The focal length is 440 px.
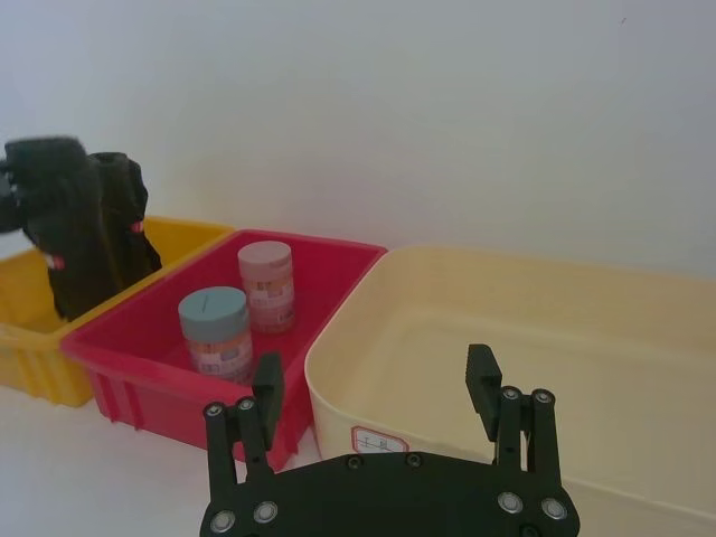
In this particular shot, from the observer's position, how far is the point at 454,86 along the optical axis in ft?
1.428

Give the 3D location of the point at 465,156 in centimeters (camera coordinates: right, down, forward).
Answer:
(11.2, -11.8, 46.0)

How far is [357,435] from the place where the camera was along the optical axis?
0.228m

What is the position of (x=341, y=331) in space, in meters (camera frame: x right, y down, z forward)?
(-0.013, 0.048, 0.333)

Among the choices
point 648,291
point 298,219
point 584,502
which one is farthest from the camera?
point 298,219

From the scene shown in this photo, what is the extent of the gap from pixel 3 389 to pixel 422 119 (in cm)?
45.5

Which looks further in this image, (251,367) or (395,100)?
(395,100)

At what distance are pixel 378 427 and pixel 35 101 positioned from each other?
2.229 ft

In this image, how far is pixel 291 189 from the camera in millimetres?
540

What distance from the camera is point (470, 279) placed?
439mm

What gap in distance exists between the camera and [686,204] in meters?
0.415

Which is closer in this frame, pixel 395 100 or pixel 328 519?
pixel 328 519

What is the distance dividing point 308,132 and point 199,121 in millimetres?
146

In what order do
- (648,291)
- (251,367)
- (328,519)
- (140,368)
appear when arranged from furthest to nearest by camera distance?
(648,291), (251,367), (140,368), (328,519)

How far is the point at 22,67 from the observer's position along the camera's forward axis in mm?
589

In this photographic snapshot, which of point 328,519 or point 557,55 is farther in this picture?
point 557,55

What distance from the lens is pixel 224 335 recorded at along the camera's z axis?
31.9cm

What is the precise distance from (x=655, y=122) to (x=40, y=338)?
536mm

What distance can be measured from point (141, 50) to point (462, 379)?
0.521 meters

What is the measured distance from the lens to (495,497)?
0.102 meters

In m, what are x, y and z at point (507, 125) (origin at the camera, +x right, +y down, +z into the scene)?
(0.148, -0.142, 0.435)

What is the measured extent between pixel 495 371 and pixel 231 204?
491mm

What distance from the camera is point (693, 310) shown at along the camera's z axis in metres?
0.380
